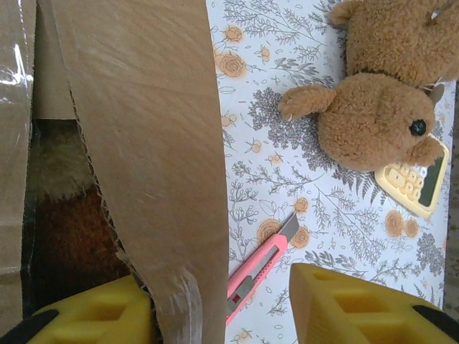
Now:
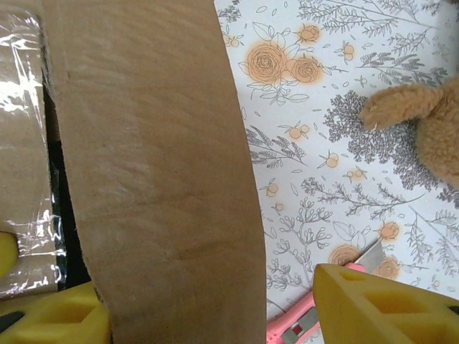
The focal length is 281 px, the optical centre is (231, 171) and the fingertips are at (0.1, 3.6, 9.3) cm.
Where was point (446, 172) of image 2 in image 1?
[340, 154]
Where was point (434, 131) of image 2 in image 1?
[331, 122]
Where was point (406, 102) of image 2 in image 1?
[312, 98]
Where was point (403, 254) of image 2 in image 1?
[311, 223]
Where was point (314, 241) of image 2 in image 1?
[244, 218]
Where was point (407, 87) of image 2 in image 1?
[311, 86]
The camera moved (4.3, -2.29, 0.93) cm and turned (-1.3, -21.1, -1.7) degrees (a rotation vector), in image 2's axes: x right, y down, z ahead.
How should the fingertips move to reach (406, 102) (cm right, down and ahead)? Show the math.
Same point in image 1: (312, 98)
Lens distortion: small
With the camera's turn undone = (312, 98) rotated by (1.3, 21.1, 1.7) degrees = (448, 80)
Shift in x = 448 − 406 = 42 px
Pixels from centre = 448 − 231 = 217 px
Depth = (focal length × move right − pixels from centre × move ahead) / shift = (281 × 4.3 − 217 × 0.93) / 42 = (1208.3 − 201.81) / 42 = 1006.49 / 42 = 24.0 cm
Right of the camera ≈ 15.1 cm
Down from the camera ≈ -6.0 cm
Offset = (right, down, depth) − fingertips = (15.1, -6.0, 24.0) − (0.1, 3.6, 9.3) = (15.0, -9.6, 14.7) cm
Would the fingertips close on that exact spot? no
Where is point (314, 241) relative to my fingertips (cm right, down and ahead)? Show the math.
Same point in image 1: (244, 218)
Lens distortion: small
With the camera's turn undone = (244, 218) rotated by (1.3, 21.1, 1.7) degrees = (353, 217)
Shift in x = 353 − 314 = 39 px
Pixels from centre = 353 − 231 = 122 px
Depth = (focal length × move right − pixels from centre × move ahead) / shift = (281 × 4.3 − 122 × 0.93) / 39 = (1208.3 − 113.46) / 39 = 1094.84 / 39 = 28.1 cm
Right of the camera = (x − centre x) × depth / focal length = (314 − 231) × 28.1 / 281 = 8.3 cm
Down from the camera = (y − centre y) × depth / focal length = (241 − 171) × 28.1 / 281 = 7.0 cm
Offset = (right, down, depth) − fingertips = (8.3, 7.0, 28.1) − (0.1, 3.6, 9.3) = (8.2, 3.4, 18.8) cm
Would the fingertips close on that exact spot? no
